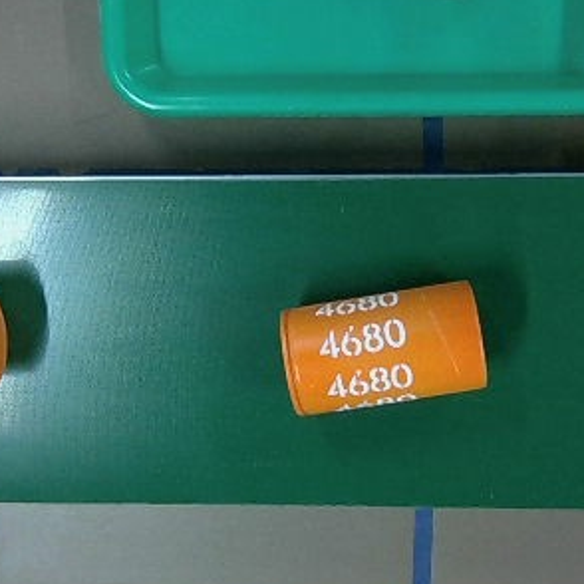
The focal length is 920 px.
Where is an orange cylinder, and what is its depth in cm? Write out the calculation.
Position in the image: (396, 344)
Edge pixels: (284, 365), (480, 333)
Size in the image = sqrt((480 - 284)**2 + (365 - 333)**2) = 199 px
Physical size ~ 8.2 cm
Depth = focal length * physical size / size in the image = 920 * 8.2 / 199 = 37.9 cm
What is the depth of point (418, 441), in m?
0.419
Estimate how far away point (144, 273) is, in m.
0.411
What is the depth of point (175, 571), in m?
0.509
